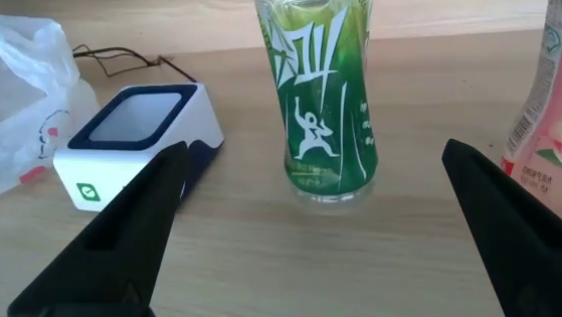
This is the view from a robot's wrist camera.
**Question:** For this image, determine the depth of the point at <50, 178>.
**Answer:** around 32.2 centimeters

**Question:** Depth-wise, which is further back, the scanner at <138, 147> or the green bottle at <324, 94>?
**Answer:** the scanner

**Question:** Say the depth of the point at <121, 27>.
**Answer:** around 62.6 centimeters

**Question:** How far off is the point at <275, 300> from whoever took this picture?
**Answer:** around 17.6 centimeters

